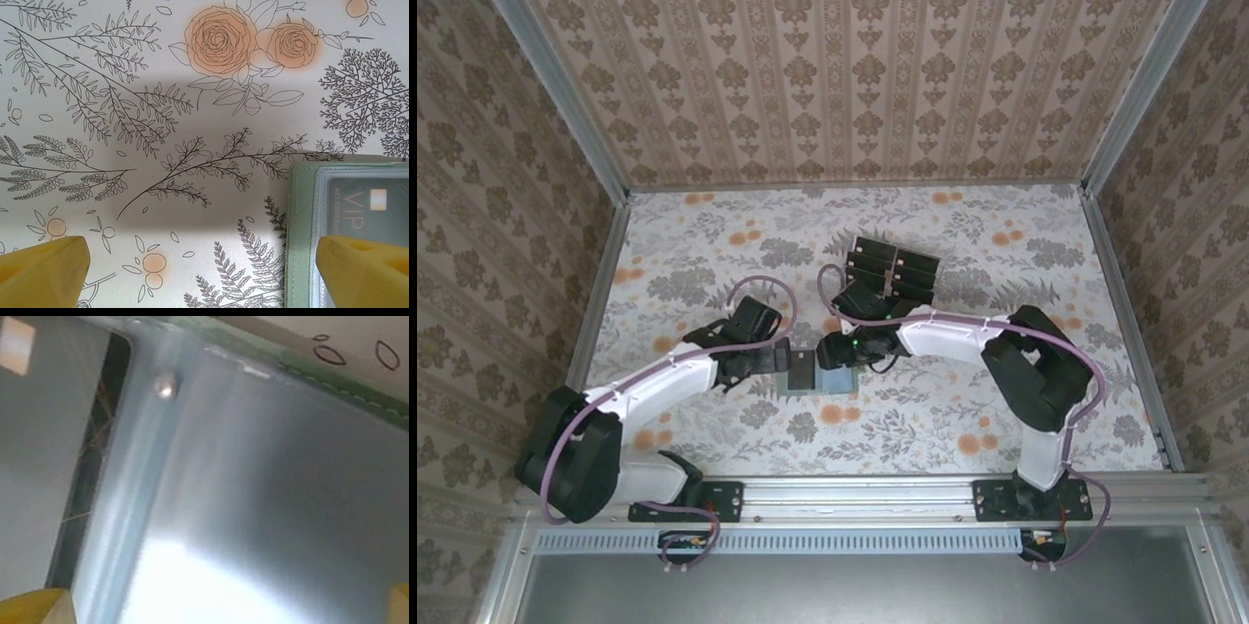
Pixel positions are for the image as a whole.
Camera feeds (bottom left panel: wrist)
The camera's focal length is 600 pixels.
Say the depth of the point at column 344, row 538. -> The range from the camera to the point at column 344, row 538 is 0.112 metres.
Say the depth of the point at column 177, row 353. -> The range from the camera to the point at column 177, row 353 is 0.118 metres.
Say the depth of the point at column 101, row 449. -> The range from the camera to the point at column 101, row 449 is 0.128 metres.
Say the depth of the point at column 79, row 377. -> The range from the camera to the point at column 79, row 377 is 0.124 metres.
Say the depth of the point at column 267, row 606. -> The range from the camera to the point at column 267, row 606 is 0.122 metres.
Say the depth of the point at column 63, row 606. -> The range from the camera to the point at column 63, row 606 is 0.093 metres.
